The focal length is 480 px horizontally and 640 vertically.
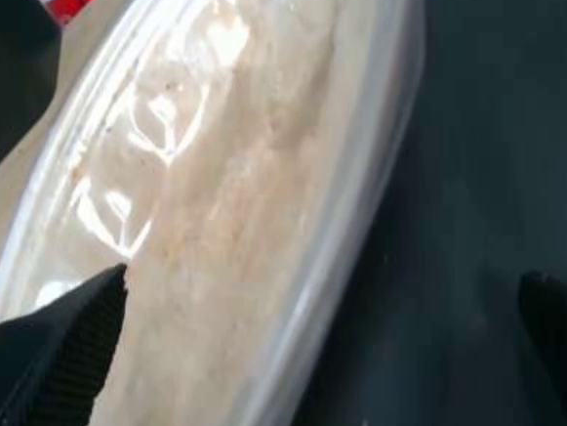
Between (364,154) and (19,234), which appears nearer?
(364,154)

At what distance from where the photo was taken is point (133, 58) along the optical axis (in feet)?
0.66

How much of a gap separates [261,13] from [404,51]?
0.10 metres

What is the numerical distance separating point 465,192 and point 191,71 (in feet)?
0.38

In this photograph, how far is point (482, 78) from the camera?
177 mm

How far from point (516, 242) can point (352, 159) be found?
0.07 m

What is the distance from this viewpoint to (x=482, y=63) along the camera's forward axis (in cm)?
18.0

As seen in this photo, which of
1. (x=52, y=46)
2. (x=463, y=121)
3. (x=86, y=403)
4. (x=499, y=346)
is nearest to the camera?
(x=86, y=403)

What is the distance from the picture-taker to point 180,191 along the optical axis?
0.20 meters

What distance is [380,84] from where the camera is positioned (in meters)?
0.11

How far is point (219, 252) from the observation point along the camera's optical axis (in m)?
0.19

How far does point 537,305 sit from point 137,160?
0.502ft

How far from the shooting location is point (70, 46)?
0.45m

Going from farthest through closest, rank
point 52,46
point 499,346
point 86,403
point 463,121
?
point 52,46, point 463,121, point 499,346, point 86,403

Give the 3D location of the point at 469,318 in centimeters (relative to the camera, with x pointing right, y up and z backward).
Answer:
(5.6, -2.4, -14.1)

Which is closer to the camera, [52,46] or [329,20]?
[329,20]

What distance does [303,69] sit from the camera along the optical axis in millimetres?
189

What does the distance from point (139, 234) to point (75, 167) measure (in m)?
0.03

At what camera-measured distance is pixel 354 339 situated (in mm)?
159

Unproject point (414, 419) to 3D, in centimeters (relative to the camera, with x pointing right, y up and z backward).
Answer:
(3.9, -4.6, -13.7)

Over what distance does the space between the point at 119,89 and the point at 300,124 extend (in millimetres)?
75

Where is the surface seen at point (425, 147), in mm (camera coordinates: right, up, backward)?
(52, 18, -177)

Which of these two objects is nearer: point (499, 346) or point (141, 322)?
point (499, 346)
